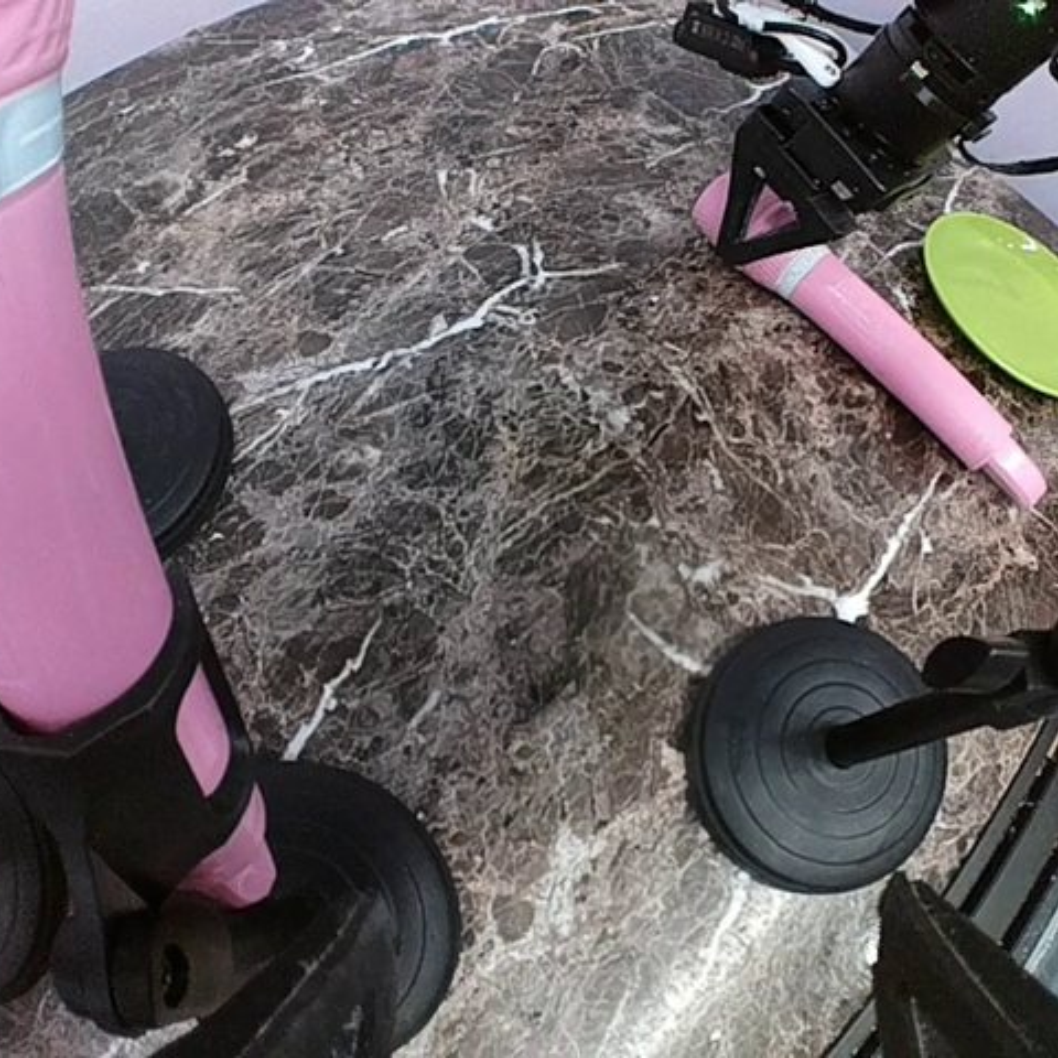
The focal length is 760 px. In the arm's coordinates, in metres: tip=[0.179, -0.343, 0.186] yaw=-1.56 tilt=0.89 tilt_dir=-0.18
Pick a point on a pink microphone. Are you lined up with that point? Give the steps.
Pink microphone: pixel (810, 276)
Spot straight below the gripper: (522, 897)
Error right in the image ≈ 0.129 m
Error up in the image ≈ 0.282 m
Image right, in the arm's axes = (cos(yaw), sin(yaw)) = (cos(-1.56), sin(-1.56)) = (0.011, -1.000)
Image up, in the arm's axes = (-sin(yaw), cos(yaw)) = (1.000, 0.011)
Move = error right * image right + error up * image up = 0.129 * (0.011, -1.000) + 0.282 * (1.000, 0.011) = (0.283, -0.126) m
Goal = tip + move = (0.179, -0.343) + (0.283, -0.126) = (0.462, -0.469) m
Length of the move = sqrt(0.283^2 + (-0.126)^2) = 0.310 m
Lined up (within 0.02 m)? 0.310 >= 0.02, so no
